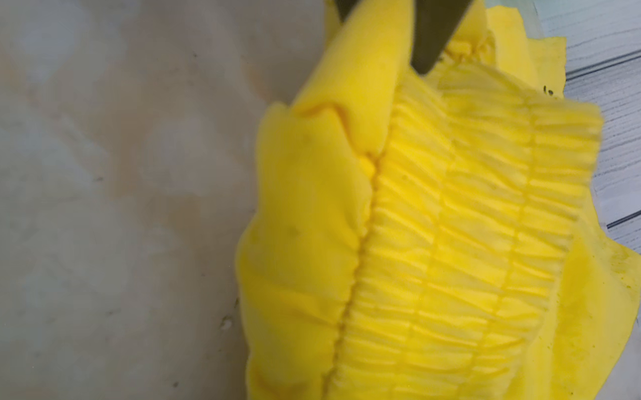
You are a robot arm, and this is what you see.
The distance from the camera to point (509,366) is 7 cm.
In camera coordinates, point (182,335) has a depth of 10 cm.
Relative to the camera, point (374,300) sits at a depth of 6 cm.
